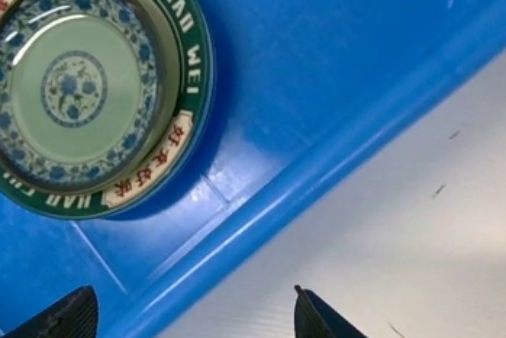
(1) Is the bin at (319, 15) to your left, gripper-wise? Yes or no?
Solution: No
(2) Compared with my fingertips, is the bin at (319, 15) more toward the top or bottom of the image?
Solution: Top
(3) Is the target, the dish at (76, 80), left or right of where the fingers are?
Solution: left
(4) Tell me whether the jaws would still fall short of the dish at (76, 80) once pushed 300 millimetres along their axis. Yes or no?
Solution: No
